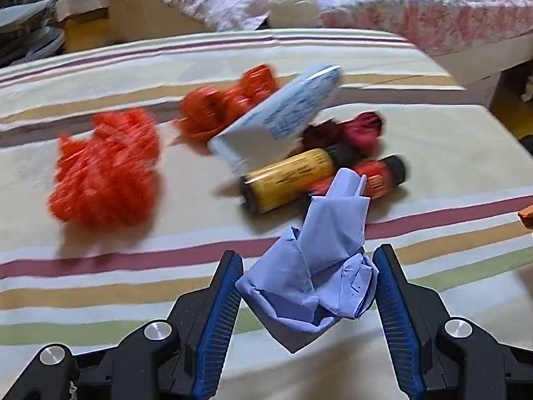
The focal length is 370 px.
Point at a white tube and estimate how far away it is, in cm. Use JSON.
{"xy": [263, 137], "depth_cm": 21.6}
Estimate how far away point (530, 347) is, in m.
0.146
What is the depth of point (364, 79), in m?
0.344
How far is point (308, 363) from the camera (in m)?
0.141
